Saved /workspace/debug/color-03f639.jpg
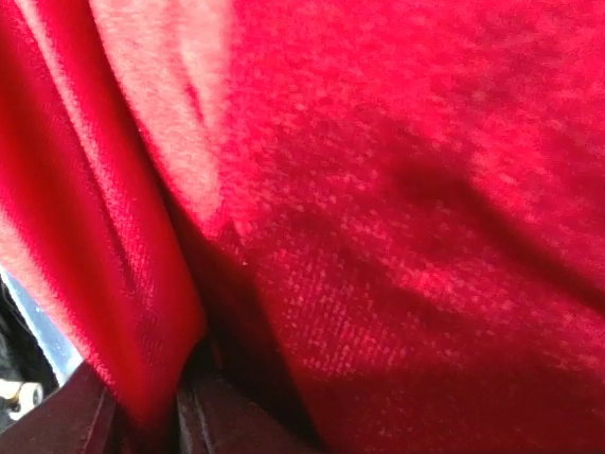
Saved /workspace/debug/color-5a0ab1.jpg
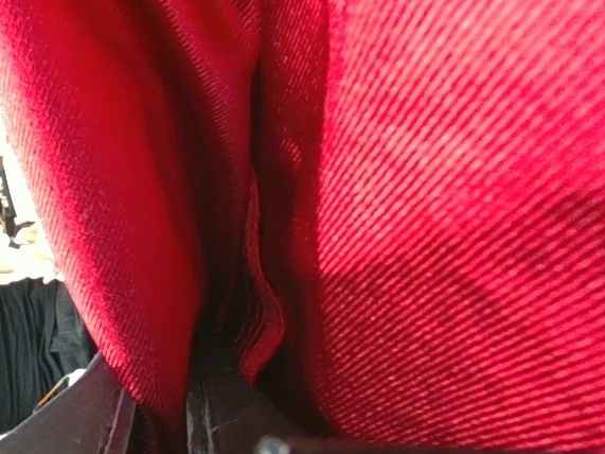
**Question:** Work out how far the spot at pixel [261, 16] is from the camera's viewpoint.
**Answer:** approx. 11.1 cm

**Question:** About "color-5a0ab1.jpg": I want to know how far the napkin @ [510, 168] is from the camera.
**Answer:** approx. 8.4 cm

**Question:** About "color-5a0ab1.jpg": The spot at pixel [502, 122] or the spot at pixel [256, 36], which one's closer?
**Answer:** the spot at pixel [502, 122]

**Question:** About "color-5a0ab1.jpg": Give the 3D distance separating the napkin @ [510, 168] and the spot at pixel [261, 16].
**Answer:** approx. 4.9 cm

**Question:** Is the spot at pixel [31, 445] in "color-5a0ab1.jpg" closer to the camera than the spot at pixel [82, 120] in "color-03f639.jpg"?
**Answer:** yes

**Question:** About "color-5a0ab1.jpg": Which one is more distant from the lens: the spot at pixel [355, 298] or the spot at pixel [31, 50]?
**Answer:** the spot at pixel [355, 298]

